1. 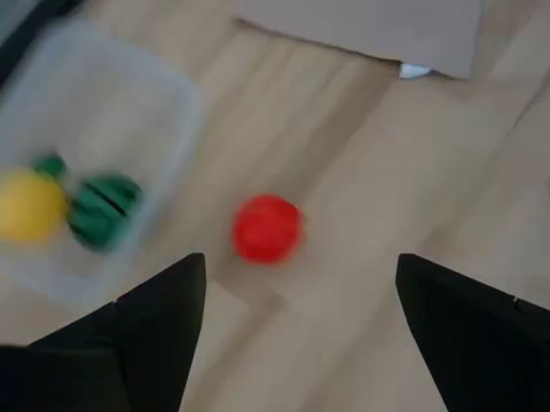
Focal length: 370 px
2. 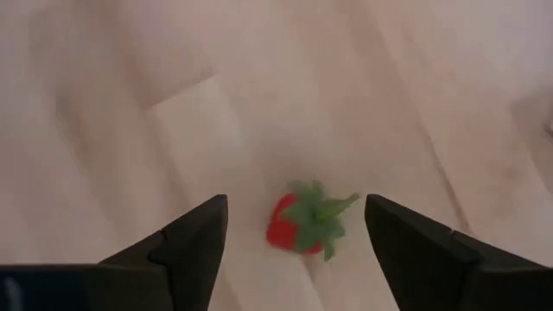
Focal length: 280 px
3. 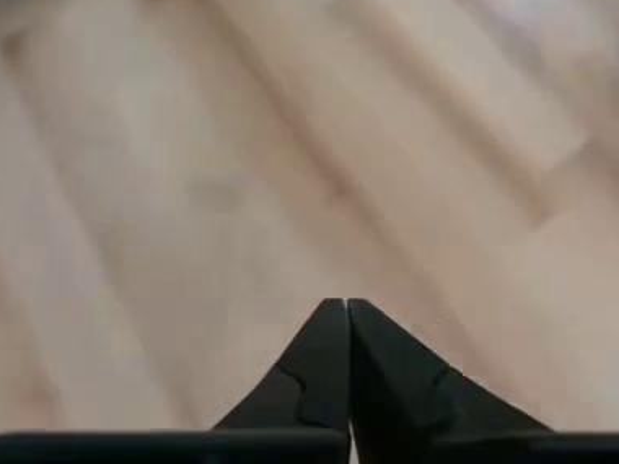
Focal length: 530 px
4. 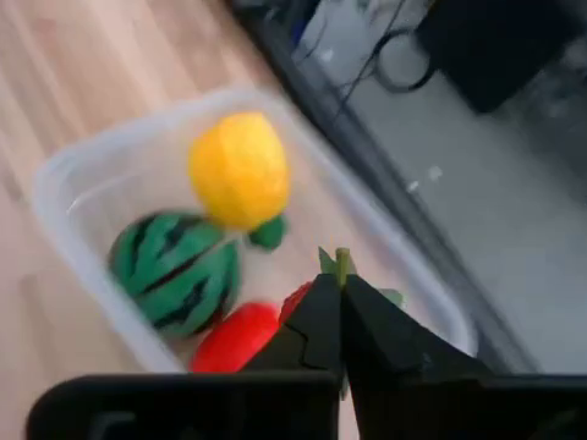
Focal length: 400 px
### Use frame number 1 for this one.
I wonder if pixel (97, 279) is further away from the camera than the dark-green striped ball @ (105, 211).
Yes

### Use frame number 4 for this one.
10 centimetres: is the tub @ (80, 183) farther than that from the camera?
Yes

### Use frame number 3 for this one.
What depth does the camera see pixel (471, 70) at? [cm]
34.5 centimetres, roughly.

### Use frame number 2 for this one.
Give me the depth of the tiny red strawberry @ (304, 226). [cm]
I'd say 15.6 centimetres.

